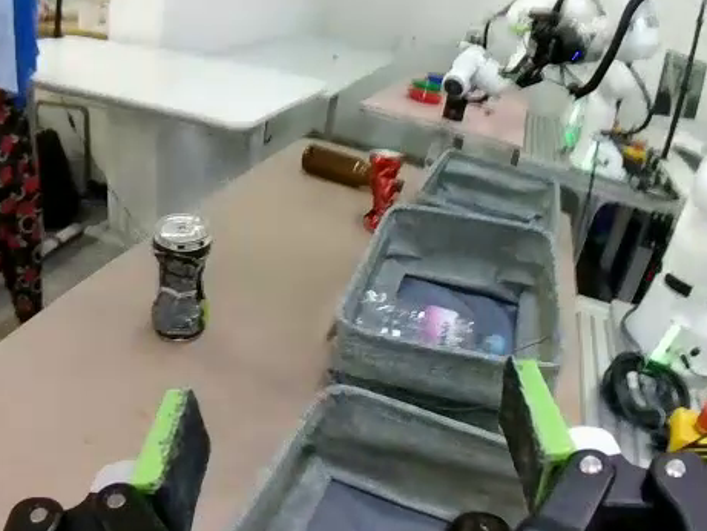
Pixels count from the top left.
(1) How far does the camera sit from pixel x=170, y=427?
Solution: approximately 11.9 centimetres
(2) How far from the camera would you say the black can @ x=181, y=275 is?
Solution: approximately 52.9 centimetres
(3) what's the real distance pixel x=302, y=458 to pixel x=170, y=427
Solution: approximately 34.9 centimetres
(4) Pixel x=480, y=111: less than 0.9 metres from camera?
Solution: nope
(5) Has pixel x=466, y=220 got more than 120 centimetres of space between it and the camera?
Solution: nope
